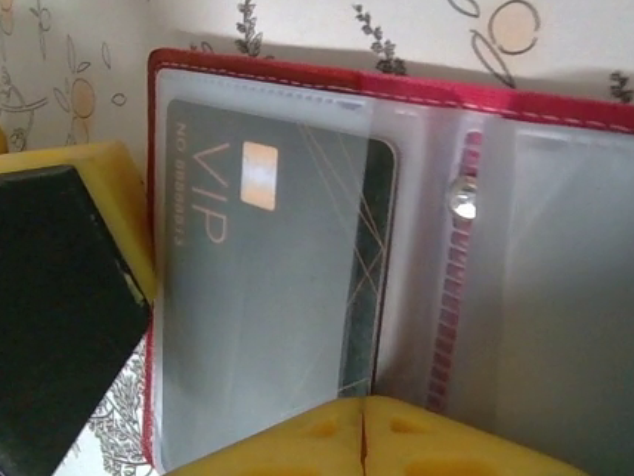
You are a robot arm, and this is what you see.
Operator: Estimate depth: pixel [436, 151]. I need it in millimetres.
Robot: 85 mm.
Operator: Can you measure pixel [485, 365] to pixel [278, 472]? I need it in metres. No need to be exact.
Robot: 0.03 m.
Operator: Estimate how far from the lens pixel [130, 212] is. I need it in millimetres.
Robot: 121 mm.
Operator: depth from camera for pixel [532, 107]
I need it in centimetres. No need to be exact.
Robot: 7 cm.
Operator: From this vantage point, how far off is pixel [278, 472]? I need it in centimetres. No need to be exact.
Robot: 7 cm.
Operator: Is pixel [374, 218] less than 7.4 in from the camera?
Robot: Yes.
